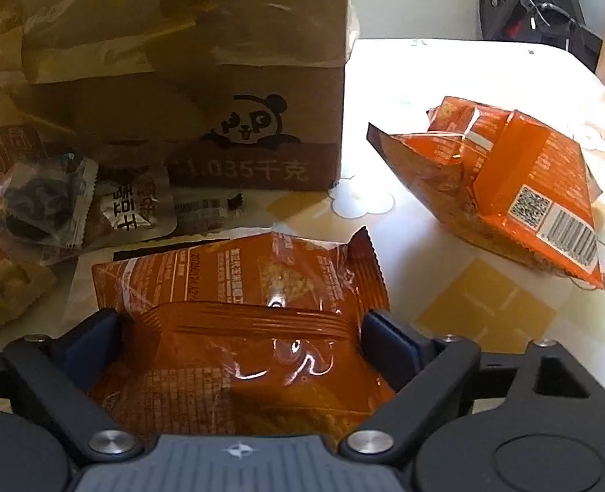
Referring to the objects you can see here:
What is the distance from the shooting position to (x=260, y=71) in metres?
0.200

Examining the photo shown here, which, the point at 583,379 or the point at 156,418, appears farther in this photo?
the point at 156,418

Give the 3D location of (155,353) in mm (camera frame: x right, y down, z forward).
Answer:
(-38, 29, 110)

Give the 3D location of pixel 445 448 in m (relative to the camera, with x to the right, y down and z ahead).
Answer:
(0.021, 0.030, 0.057)

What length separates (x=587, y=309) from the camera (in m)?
0.196

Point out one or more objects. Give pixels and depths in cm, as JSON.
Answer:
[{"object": "cardboard carton", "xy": [126, 11], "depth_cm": 17.3}, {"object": "checked tablecloth", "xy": [509, 306], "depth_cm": 20.1}, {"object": "orange bag", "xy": [244, 329], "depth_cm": 11.4}]

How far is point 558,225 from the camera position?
16.7cm

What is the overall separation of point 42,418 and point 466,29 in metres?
1.775

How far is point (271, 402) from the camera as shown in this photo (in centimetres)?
10.5

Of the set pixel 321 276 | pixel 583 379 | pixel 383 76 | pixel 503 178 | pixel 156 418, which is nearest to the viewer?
pixel 583 379

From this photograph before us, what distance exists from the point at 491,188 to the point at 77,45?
0.211 metres

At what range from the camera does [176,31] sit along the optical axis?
182 mm

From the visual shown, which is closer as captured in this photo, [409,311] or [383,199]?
[409,311]

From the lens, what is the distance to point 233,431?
0.346 feet

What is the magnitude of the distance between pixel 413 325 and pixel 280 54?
5.51 inches

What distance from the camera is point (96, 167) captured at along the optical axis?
0.233 meters

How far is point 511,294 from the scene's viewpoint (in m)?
0.206

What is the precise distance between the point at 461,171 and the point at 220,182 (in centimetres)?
14.0
